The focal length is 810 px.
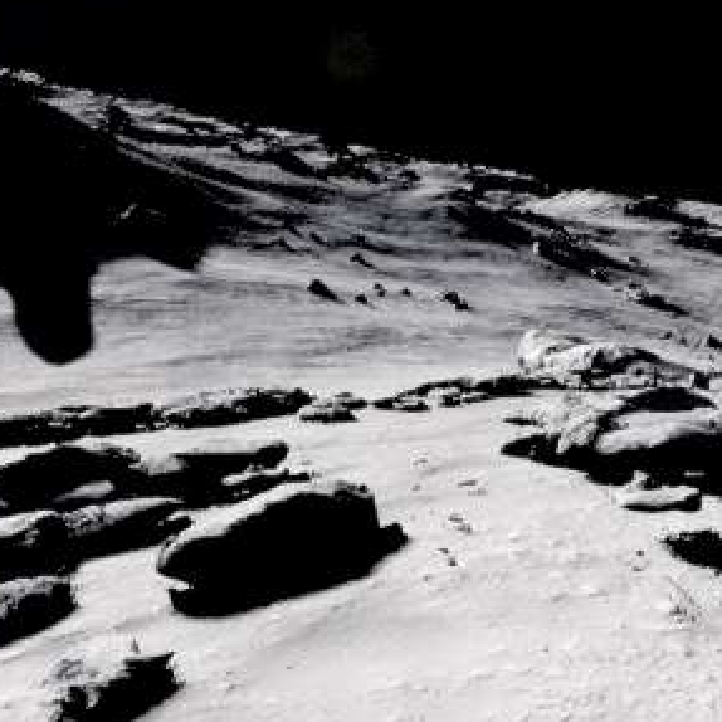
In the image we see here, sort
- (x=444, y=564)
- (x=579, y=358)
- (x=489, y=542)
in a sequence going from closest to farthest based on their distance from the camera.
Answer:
(x=444, y=564) → (x=489, y=542) → (x=579, y=358)

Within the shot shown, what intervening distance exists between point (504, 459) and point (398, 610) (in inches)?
161

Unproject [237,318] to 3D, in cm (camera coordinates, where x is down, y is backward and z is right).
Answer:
(-310, -5498, -763)

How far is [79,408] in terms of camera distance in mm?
17083

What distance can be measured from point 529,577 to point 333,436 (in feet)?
24.2

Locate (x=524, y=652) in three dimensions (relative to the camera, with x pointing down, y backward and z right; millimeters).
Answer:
(1064, -3203, 640)

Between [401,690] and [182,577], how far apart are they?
196 cm

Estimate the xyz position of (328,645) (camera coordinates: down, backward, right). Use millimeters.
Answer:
(1120, -3621, -91)

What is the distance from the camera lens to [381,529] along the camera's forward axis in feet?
18.5

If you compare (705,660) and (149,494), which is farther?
(149,494)

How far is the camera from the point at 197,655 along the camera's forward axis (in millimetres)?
3811

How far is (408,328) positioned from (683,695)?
184ft

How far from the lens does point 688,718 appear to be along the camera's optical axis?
103 inches

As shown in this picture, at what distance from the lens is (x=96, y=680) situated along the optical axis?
3356mm

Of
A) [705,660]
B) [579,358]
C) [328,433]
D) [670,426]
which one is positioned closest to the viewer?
[705,660]

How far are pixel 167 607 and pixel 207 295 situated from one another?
5758 centimetres

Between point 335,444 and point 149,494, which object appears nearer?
point 149,494

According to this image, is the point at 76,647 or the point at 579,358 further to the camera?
the point at 579,358

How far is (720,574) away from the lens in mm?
4013

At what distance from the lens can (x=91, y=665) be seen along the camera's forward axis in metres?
3.49

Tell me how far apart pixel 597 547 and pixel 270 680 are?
2050 mm

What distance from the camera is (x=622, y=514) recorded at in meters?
5.34

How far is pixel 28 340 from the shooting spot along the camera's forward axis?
155 ft
